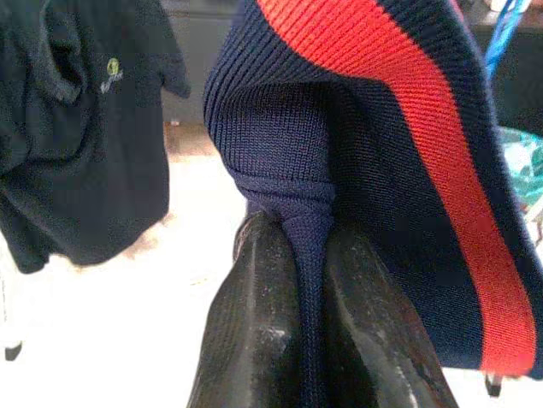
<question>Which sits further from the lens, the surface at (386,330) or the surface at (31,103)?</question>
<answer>The surface at (31,103) is farther.</answer>
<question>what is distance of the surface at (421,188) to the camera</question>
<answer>About 0.073 meters from the camera.</answer>
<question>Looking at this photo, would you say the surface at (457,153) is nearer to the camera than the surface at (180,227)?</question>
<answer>yes</answer>
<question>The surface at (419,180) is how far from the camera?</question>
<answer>Its depth is about 0.072 meters.</answer>
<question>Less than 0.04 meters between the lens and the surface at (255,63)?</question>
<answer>no</answer>
